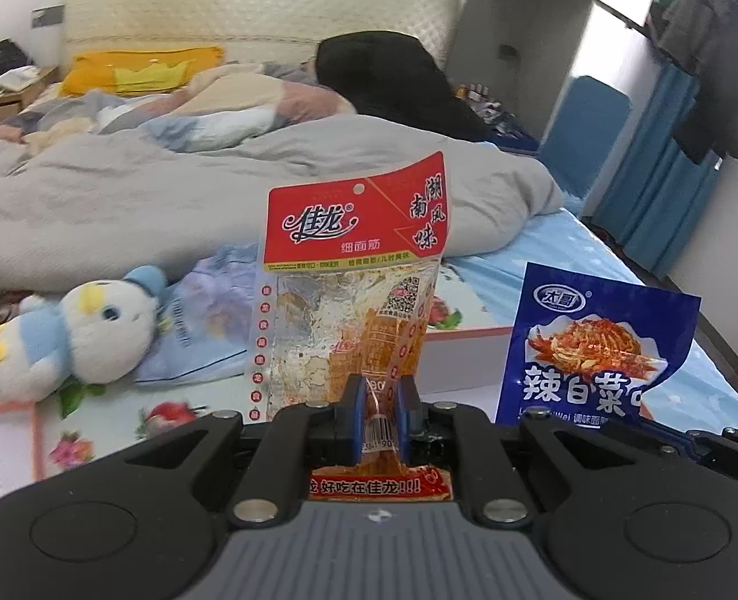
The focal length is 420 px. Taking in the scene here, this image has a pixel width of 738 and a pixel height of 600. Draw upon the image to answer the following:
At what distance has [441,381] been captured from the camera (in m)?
0.536

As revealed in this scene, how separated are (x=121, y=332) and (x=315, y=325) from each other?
0.346 meters

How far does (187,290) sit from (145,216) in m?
0.196

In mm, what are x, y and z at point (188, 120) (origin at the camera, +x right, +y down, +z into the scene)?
(-429, -420, 873)

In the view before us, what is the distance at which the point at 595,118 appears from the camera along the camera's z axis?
155.9cm

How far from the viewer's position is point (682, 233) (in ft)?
6.256

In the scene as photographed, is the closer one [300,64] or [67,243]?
[67,243]

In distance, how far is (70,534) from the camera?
4.6 cm

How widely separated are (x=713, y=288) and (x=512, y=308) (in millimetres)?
2032

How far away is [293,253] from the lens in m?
0.200

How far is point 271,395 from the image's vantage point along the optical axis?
0.576 ft

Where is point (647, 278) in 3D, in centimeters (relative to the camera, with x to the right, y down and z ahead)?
(166.0, -11.8, 212.6)

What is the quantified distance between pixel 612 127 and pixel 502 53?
2.532 ft

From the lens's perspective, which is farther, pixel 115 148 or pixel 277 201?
pixel 115 148

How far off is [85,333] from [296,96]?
0.810 meters

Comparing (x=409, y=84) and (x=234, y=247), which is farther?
(x=409, y=84)

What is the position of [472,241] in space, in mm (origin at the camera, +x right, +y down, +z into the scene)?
(196, -111, 784)

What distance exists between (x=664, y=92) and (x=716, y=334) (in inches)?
55.88

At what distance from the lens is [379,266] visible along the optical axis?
182 millimetres

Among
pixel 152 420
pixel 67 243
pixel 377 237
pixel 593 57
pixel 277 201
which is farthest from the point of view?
pixel 593 57

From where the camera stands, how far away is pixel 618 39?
1.524 m

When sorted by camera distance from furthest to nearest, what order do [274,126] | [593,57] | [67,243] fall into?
[593,57]
[274,126]
[67,243]

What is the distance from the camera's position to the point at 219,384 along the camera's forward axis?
0.488m
